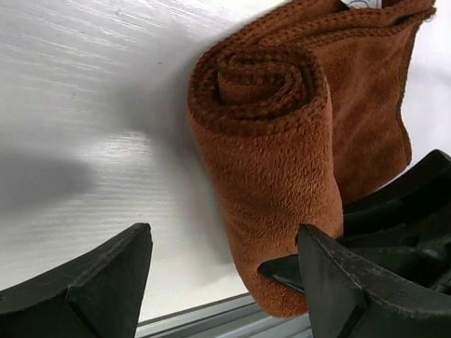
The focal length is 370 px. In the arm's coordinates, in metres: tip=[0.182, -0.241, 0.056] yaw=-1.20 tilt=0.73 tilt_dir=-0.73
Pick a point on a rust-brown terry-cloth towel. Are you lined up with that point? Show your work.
Rust-brown terry-cloth towel: at (294, 99)
Going straight down, the gripper lands at: (164, 180)
Offset right in the image ≈ 0.032 m
Offset up in the image ≈ 0.049 m
Image right, in the arm's axes = (cos(yaw), sin(yaw)) = (cos(-1.20), sin(-1.20)) = (0.362, -0.932)
Image up, in the arm's axes = (-sin(yaw), cos(yaw)) = (0.932, 0.362)
Move = offset right × image right + offset up × image up = 0.032 × (0.362, -0.932) + 0.049 × (0.932, 0.362) = (0.057, -0.012) m
Target = tip + move = (0.182, -0.241) + (0.057, -0.012) = (0.239, -0.253) m
Distance to move = √(0.057² + (-0.012)²) = 0.058 m
Lined up (within 0.02 m)? 0.058 ≥ 0.02, so no
